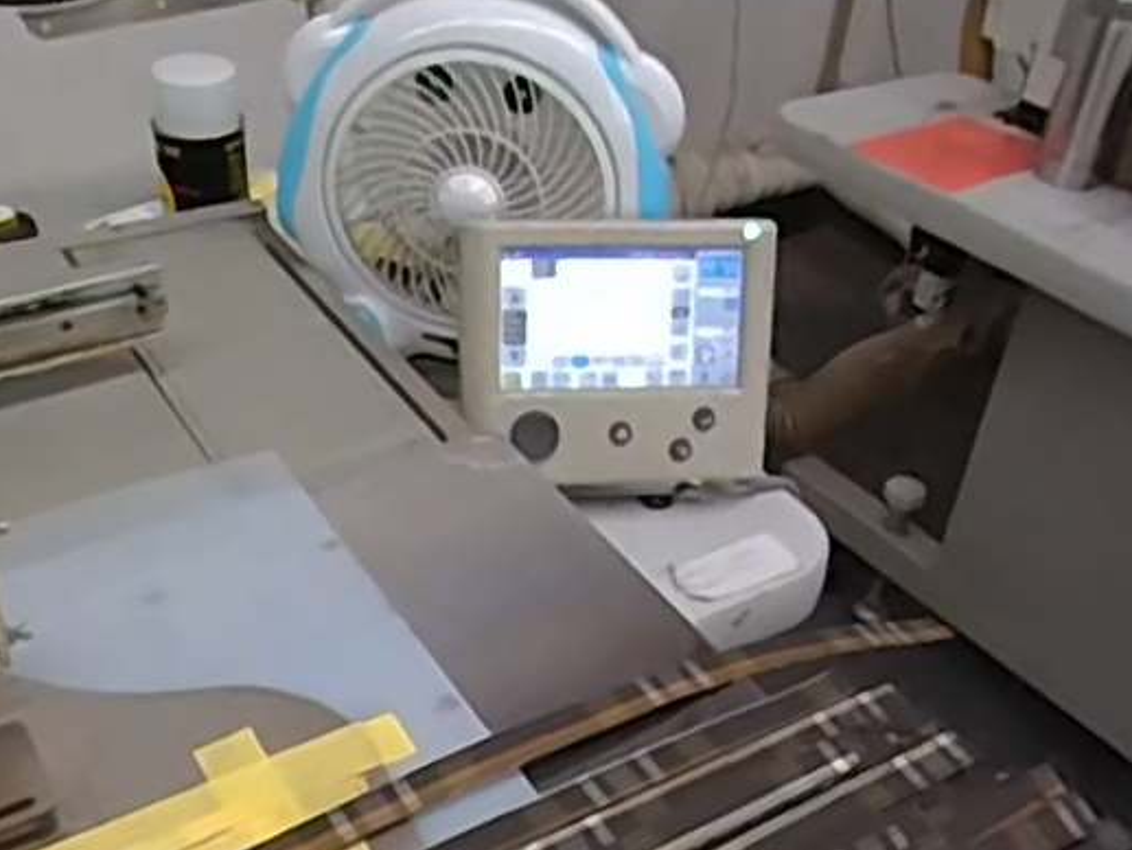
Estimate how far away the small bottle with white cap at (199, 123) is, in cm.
93.0
